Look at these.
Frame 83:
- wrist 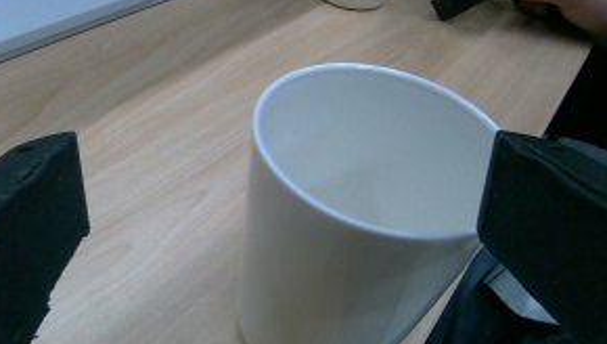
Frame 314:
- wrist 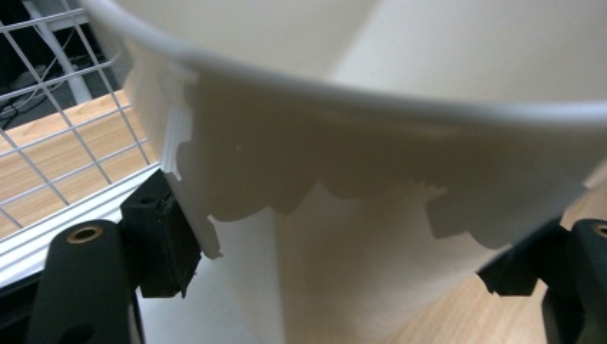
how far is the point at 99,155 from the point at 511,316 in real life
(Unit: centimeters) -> Just about 27.8 cm.
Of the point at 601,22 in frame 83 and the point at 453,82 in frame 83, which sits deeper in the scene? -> I'd go with the point at 601,22 in frame 83.
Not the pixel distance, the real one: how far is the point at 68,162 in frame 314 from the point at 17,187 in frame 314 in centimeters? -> ~3.2 cm
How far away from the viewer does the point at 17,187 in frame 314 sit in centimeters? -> 21.0 cm, roughly.
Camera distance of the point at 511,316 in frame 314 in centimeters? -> Looks like 14.8 cm.
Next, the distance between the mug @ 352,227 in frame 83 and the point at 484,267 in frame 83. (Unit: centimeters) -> It's about 29.4 cm.
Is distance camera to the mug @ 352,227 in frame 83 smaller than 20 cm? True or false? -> True
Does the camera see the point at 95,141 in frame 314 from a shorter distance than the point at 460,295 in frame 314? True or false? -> False
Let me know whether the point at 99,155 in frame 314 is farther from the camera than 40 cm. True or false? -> False
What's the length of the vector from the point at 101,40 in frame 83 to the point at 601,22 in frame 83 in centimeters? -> About 42.9 cm, straight-line.
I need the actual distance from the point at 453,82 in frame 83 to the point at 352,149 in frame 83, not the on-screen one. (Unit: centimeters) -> The distance is about 22.2 cm.
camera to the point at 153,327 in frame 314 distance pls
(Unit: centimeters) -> Looks like 13.4 cm.
